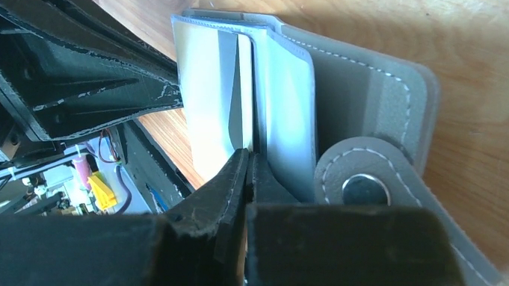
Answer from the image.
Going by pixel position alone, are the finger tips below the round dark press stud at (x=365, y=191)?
no
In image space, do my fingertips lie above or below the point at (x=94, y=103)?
below
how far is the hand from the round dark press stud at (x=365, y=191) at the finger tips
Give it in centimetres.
8.0 cm
